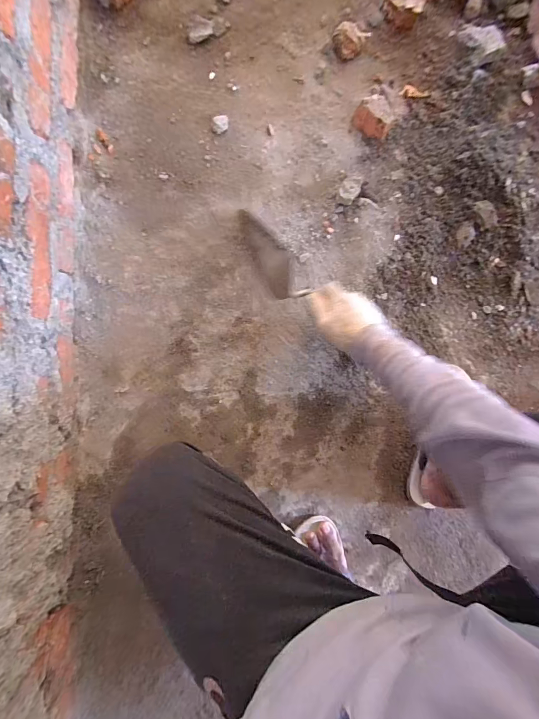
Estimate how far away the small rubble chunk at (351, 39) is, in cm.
61.1
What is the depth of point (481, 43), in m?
0.62
